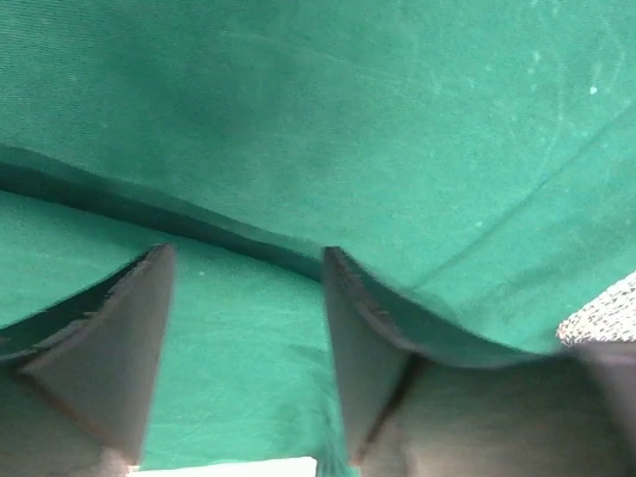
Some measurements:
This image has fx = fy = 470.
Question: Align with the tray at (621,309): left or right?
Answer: right

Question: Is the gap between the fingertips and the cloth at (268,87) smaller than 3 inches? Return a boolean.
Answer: true

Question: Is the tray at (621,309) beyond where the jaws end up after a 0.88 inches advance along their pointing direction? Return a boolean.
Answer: true

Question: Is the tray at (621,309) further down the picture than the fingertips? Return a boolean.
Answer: true

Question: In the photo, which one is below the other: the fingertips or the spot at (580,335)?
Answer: the spot at (580,335)

